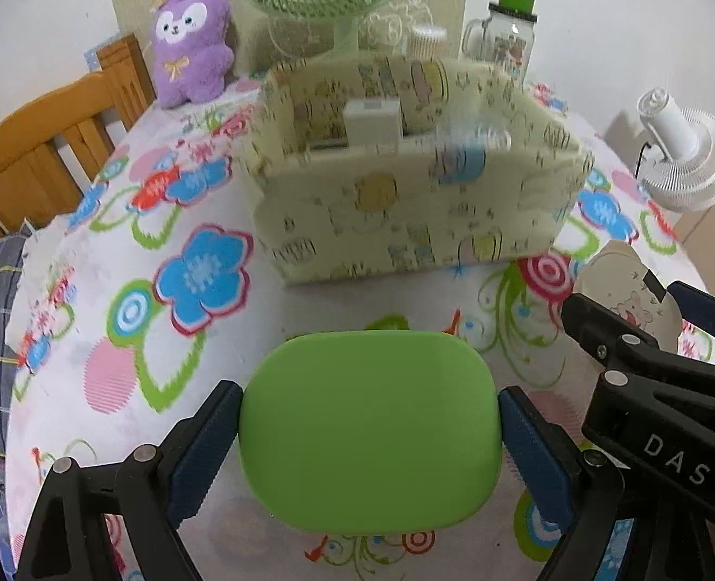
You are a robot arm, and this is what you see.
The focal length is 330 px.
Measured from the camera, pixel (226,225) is two hundred fifty-three millimetres away.
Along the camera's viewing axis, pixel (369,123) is two hundred eleven millimetres out.
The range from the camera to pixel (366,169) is one hundred thirty-nine millimetres.
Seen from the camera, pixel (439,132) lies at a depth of two hundred seventy-eight millimetres.
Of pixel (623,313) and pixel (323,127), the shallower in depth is pixel (623,313).
